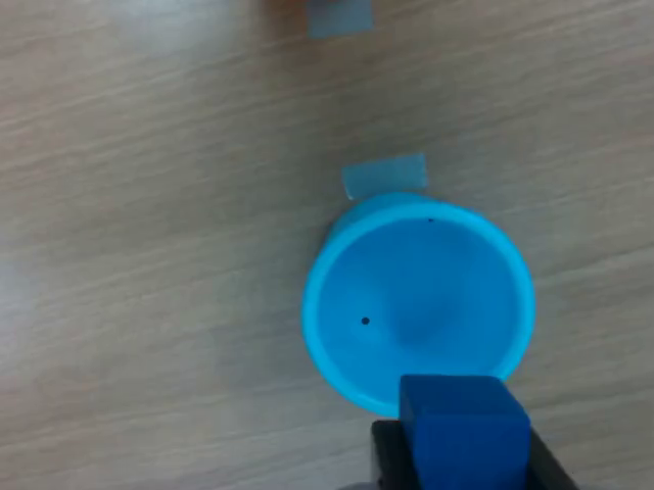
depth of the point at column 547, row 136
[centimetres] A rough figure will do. 32
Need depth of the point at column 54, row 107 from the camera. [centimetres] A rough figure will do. 32
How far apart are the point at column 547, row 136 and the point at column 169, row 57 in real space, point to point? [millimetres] 195
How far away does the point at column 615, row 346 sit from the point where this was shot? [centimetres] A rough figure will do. 35
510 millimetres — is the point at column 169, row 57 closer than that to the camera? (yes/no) Yes
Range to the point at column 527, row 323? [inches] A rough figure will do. 11
